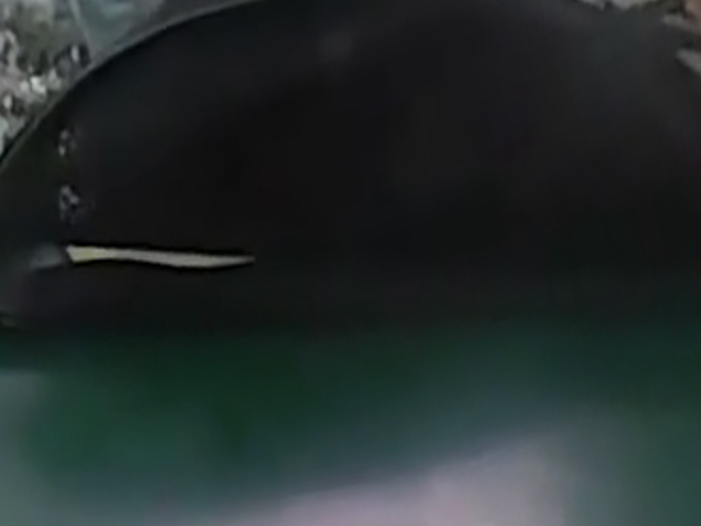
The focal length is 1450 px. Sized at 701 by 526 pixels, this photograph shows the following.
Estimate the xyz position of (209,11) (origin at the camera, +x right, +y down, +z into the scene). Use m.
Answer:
(-0.044, -0.079, 0.458)

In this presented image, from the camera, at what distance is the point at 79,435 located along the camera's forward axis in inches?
19.92

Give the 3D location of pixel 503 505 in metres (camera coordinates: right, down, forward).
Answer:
(0.053, 0.085, 0.509)

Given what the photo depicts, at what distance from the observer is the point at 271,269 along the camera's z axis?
484 mm

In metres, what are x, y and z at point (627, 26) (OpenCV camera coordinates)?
(0.093, -0.080, 0.498)

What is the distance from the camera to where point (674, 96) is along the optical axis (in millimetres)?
508

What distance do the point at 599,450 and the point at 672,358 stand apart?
4.2cm

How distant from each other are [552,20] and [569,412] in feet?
0.438

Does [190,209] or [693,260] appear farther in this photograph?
[693,260]

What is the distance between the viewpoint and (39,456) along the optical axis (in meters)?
0.510

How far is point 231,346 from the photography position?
0.500 meters

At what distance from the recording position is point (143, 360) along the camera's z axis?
507 millimetres

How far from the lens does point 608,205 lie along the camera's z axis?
0.507m

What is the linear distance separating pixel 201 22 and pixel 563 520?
0.214 meters

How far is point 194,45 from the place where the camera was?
45.5cm

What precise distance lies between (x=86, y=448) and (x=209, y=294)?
70 mm

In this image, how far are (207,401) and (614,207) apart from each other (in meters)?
0.156

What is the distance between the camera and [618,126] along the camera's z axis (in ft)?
1.643

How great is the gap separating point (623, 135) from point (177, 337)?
0.168m
